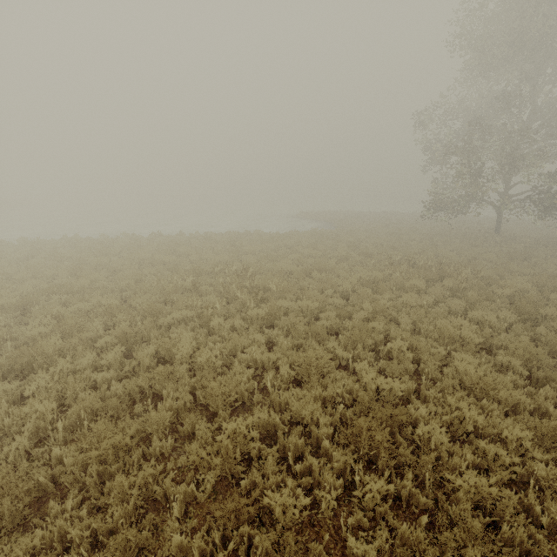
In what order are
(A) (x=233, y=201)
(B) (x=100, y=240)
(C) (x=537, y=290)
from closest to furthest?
(C) (x=537, y=290), (B) (x=100, y=240), (A) (x=233, y=201)

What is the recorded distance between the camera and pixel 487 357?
23.0 ft

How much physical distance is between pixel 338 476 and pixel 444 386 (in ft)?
10.1

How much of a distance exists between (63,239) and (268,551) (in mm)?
21977

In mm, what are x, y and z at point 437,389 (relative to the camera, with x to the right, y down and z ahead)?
(3264, 2280, 5723)

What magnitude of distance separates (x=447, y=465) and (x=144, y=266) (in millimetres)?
13852

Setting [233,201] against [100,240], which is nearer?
[100,240]

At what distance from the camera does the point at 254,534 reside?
11.0 ft

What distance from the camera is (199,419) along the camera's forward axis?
16.0ft

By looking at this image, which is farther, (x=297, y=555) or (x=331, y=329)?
(x=331, y=329)

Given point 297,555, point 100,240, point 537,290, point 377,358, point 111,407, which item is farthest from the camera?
point 100,240

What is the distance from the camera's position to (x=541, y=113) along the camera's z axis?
20.3 metres

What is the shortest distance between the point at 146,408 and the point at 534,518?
19.5 feet

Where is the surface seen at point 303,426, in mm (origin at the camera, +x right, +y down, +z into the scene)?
(455, 2724, 5113)

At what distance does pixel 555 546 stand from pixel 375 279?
9221 mm

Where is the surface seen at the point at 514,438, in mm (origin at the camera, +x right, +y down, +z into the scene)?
(3652, 2468, 4305)

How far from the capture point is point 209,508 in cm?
380

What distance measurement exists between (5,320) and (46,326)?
1749 mm

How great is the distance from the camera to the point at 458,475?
13.2 feet

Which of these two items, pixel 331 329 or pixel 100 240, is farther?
pixel 100 240

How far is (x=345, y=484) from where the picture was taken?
13.6 ft

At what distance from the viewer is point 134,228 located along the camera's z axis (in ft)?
89.8
